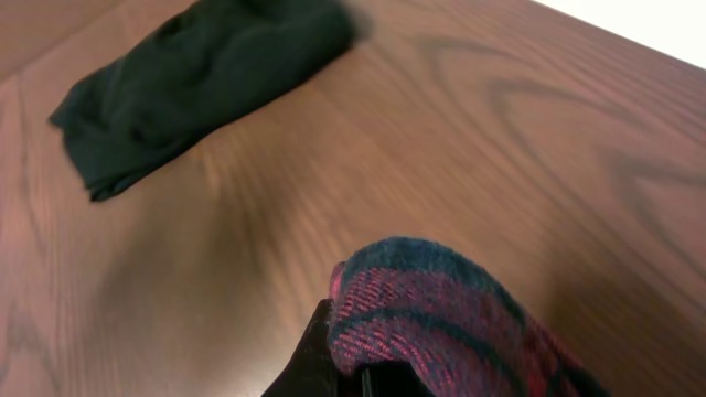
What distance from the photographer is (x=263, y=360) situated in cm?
24.7

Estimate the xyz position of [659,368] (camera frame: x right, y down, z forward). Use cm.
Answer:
(16.2, 9.0, 18.6)

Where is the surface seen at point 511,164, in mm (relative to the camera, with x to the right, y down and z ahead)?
(119, -24, 263)

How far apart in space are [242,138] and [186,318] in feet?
0.565

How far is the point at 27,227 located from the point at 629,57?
0.598 m

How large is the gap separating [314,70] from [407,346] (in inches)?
13.36

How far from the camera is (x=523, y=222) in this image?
241mm

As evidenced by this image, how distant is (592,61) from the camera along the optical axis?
28.4 cm

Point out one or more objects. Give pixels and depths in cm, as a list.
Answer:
- black garment (199,77): 37.5 cm

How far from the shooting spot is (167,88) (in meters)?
0.370

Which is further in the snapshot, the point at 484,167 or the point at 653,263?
the point at 484,167

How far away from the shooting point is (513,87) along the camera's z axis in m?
0.293

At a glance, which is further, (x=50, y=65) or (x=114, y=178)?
(x=50, y=65)

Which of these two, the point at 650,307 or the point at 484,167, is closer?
the point at 650,307

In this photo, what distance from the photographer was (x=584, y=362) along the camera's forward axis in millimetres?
196

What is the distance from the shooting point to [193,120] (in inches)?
14.16

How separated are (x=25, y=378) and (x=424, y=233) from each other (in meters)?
0.348

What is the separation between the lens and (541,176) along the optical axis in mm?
252
